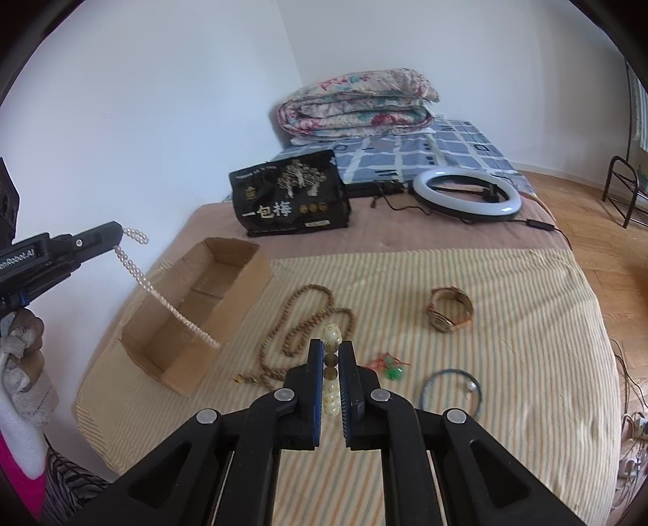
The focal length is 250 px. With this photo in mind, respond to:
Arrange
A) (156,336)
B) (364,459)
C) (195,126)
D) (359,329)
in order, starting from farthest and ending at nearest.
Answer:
(195,126)
(156,336)
(359,329)
(364,459)

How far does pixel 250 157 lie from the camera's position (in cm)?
93.6

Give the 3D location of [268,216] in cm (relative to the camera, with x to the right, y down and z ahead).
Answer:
(-11.9, -13.3, 49.4)

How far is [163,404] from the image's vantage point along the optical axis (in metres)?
0.279

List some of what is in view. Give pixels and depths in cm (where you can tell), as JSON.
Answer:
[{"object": "striped yellow blanket", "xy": [526, 343], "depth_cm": 22.5}, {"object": "white pearl necklace", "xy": [161, 295]}, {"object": "long brown wooden bead necklace", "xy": [308, 323]}, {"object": "pale green bead bracelet", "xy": [331, 336]}, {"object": "open brown cardboard box", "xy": [227, 263], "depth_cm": 46.4}]

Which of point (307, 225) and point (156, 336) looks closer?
point (156, 336)

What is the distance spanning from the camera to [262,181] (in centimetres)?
46.3

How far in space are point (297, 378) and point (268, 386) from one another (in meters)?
0.211

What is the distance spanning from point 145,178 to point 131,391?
1.805 feet

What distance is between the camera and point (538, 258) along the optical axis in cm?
29.9

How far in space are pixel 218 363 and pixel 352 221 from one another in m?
0.360

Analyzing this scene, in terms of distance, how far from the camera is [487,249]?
34.3 centimetres

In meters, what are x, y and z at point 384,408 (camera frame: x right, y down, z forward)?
(0.019, 0.041, 0.072)

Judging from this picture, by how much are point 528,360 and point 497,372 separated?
0.049 m

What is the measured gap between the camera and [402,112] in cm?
88.6

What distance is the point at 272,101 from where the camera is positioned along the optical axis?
1004mm

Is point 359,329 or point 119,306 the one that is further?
point 119,306

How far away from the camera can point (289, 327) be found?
0.334 meters
